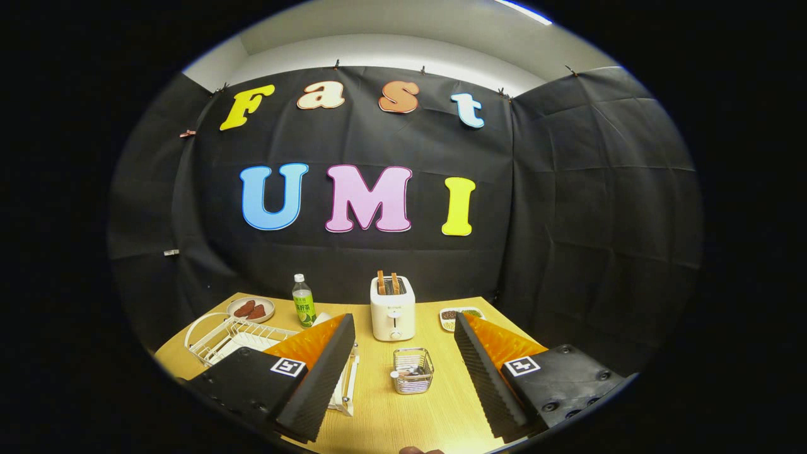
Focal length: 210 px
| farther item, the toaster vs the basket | The toaster |
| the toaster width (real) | 115 millimetres |
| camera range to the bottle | 505 millimetres |
